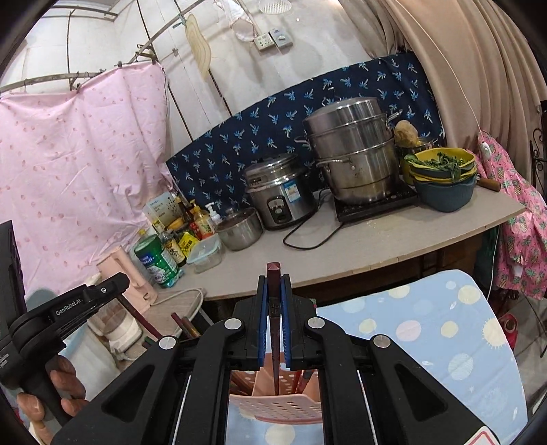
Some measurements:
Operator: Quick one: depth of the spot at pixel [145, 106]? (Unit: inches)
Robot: It's 33.9 in away.
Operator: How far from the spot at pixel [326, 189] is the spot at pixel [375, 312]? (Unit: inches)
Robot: Best guess: 29.7 in.
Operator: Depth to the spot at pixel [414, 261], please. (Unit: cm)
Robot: Around 55.5 cm.
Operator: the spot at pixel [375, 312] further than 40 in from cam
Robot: no
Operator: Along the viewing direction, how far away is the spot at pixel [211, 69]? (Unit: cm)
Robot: It's about 88.5 cm away.
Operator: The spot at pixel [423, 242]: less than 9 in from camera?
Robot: no
